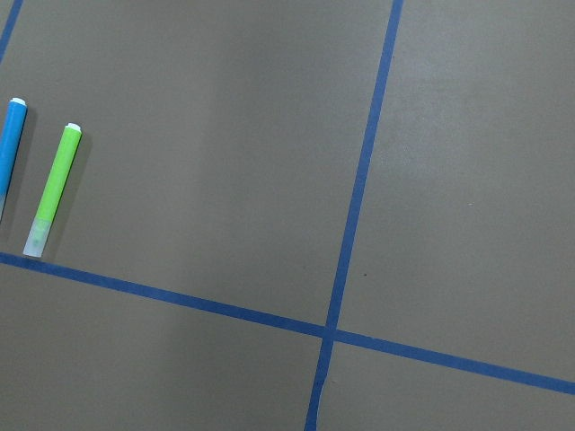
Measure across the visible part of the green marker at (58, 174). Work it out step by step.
Real span ≈ 13.1 cm
Edges: (31, 255), (75, 125)
Span in pixels = √((75 - 31)² + (255 - 125)²) = 137 px
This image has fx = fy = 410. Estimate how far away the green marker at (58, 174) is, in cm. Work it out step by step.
Depth = focal length × real span / span in pixels = 410 × 13.1 / 137 = 39.2 cm
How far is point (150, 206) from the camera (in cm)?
39.8
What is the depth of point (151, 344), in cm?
37.5
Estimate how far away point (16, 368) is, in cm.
37.8
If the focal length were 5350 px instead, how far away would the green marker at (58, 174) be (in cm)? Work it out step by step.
Depth = focal length × real span / span in pixels = 5350 × 13.1 / 137 = 511.6 cm
